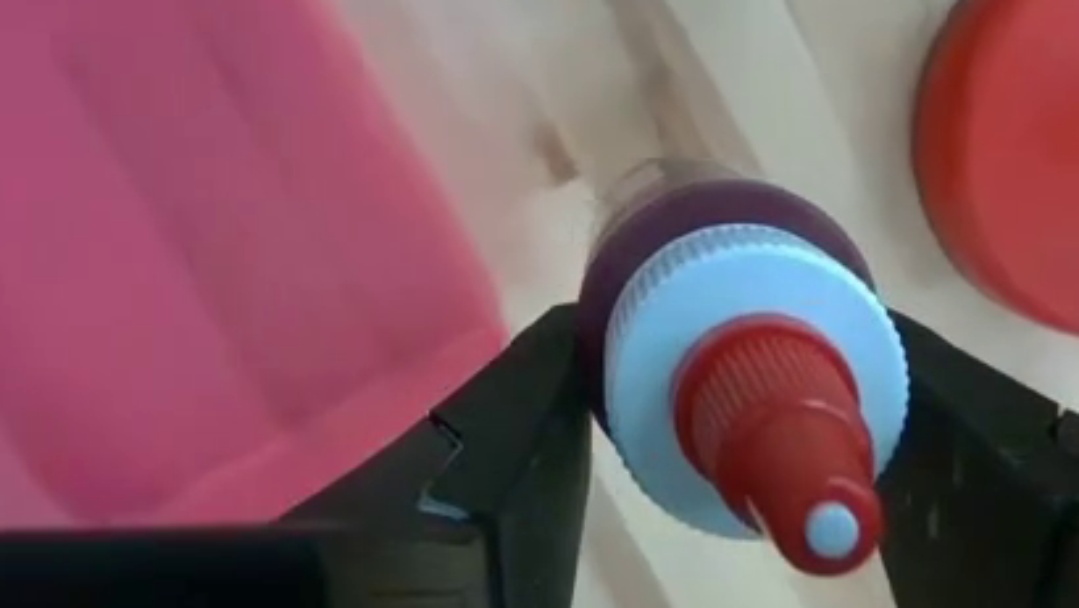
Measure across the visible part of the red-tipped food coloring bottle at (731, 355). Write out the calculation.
Actual span ~ 3.6 cm
Opposite edges: (583, 300), (904, 420)
Span in pixels = sqrt((904 - 583)**2 + (420 - 300)**2) = 343 px
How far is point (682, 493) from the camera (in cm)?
8.2
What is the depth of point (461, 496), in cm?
6.1
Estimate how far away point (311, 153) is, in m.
0.280
